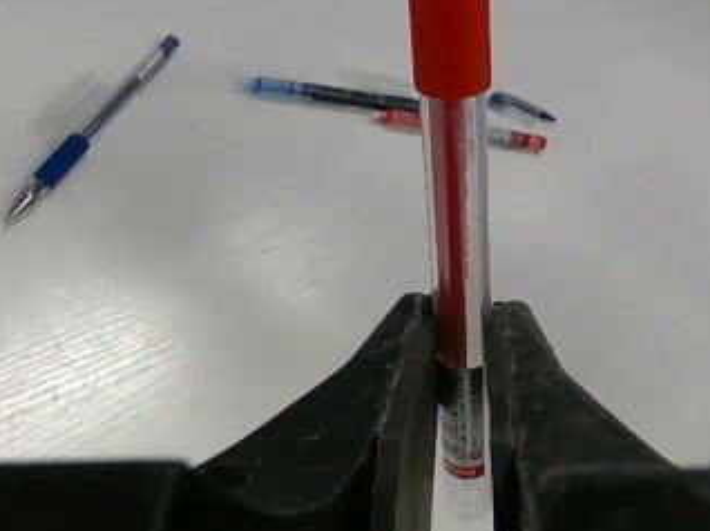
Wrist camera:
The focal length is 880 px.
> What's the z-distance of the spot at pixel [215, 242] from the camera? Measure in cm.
About 43.5 cm from the camera.
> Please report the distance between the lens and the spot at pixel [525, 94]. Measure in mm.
Roughly 568 mm.
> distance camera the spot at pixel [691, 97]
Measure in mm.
Around 644 mm.
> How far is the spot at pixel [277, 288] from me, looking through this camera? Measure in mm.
Looks like 435 mm.
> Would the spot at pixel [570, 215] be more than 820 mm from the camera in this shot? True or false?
false
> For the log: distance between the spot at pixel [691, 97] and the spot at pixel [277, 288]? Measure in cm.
Best guess: 38.9 cm.
